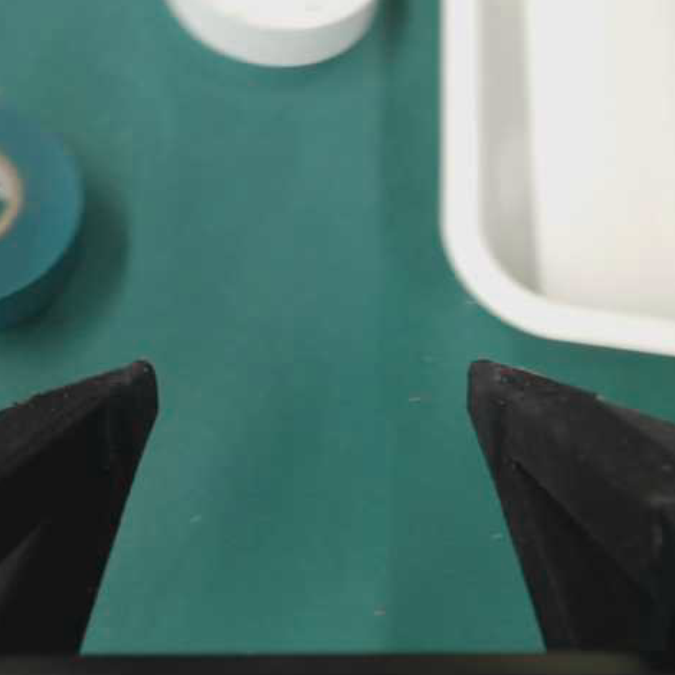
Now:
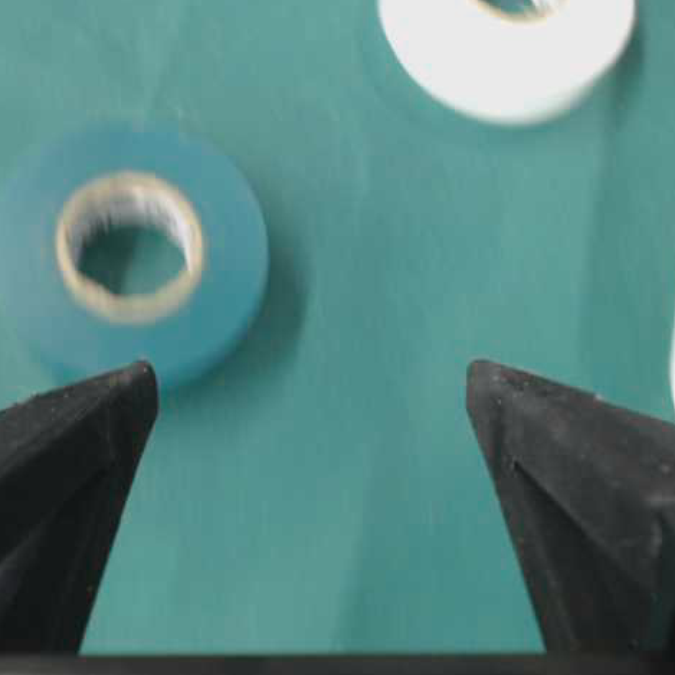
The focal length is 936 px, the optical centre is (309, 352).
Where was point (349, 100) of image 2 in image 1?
[147, 63]
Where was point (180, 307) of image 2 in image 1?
[4, 245]
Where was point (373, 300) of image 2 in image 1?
[188, 227]
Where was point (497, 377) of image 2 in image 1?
on the gripper
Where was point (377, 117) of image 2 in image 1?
[175, 74]
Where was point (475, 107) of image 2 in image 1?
[260, 54]
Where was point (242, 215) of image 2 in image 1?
[53, 162]
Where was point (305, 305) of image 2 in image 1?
[127, 240]
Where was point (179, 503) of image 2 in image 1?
hidden
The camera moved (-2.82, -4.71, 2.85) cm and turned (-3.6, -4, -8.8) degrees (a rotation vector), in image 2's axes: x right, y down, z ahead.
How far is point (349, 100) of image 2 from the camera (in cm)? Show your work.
In image 1: (147, 63)
Lens distortion: small
Corrected for the turn = (147, 63) rotated by (3.6, 4, 8.8) degrees = (262, -17)
Disparity in y = -17 - 100 = -117 px
Pixels from centre = -17 - 352 = -369 px
Depth = (focal length * move down - pixels from centre * move ahead) / disparity = (936 * (-4.71) - (-369) * 2.85) / (-117) = (-4408.56 - (-1051.65)) / (-117) = -3356.91 / (-117) = 28.7 cm
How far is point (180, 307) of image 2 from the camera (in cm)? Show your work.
In image 1: (4, 245)
Lens distortion: small
Corrected for the turn = (4, 245) rotated by (3.6, 4, 8.8) degrees = (96, 148)
Disparity in y = 148 - 307 = -159 px
Pixels from centre = 148 - 352 = -204 px
Depth = (focal length * move down - pixels from centre * move ahead) / disparity = (936 * (-4.71) - (-204) * 2.85) / (-159) = (-4408.56 - (-581.4)) / (-159) = -3827.16 / (-159) = 24.1 cm
